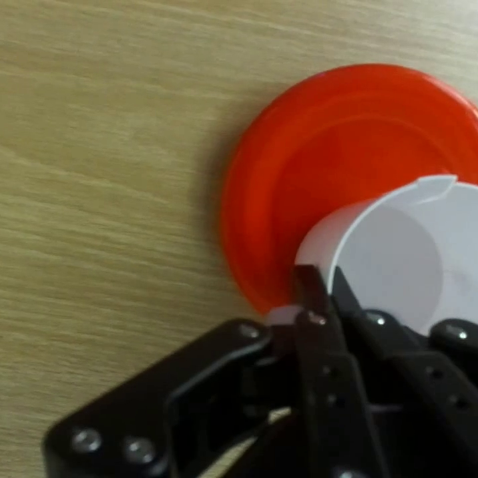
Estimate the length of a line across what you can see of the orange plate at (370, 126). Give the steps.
Actual span ~ 12.9 cm
Edge pixels: (221, 227), (475, 107)
Span in pixels = sqrt((475 - 221)**2 + (227 - 107)**2) = 281 px
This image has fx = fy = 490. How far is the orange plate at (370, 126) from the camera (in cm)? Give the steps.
Distance = focal length * actual span / span in pixels = 490 * 12.9 / 281 = 22.5 cm
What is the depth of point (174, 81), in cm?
22.7
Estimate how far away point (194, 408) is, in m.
0.100
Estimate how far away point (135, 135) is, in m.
0.225
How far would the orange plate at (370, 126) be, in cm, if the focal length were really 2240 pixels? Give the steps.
Distance = focal length * actual span / span in pixels = 2240 * 12.9 / 281 = 102.8 cm
